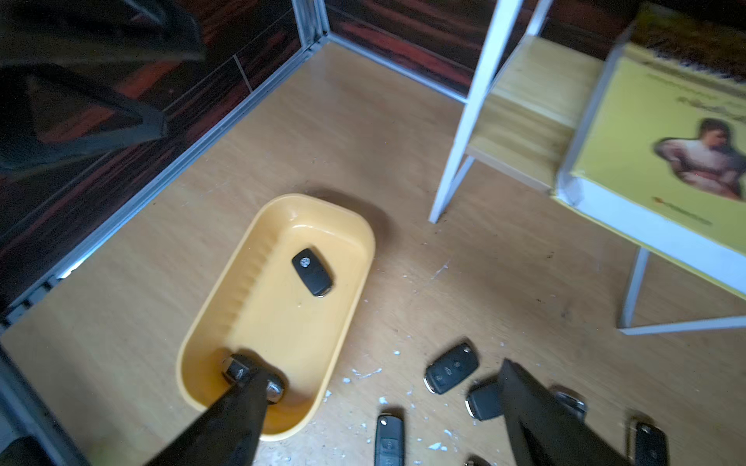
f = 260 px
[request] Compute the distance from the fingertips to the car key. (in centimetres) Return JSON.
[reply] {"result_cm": 28.6}
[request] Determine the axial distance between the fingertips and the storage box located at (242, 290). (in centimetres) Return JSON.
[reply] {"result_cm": 21.9}
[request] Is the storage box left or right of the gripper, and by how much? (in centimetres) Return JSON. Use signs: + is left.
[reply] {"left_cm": 18.7}
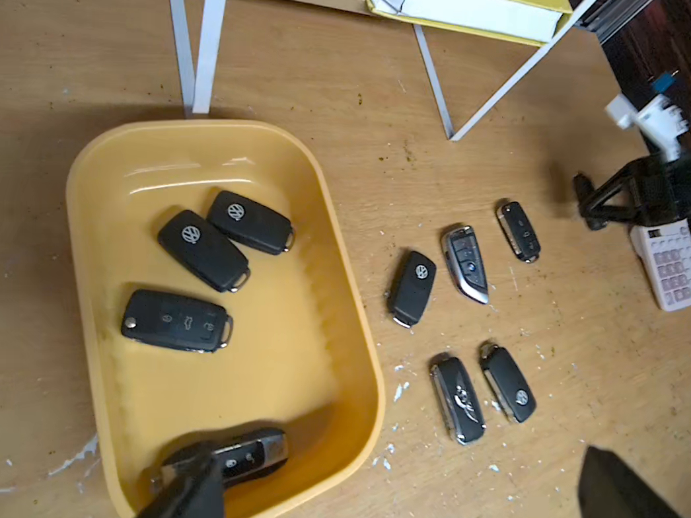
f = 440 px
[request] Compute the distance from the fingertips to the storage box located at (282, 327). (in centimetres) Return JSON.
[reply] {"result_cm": 28.0}
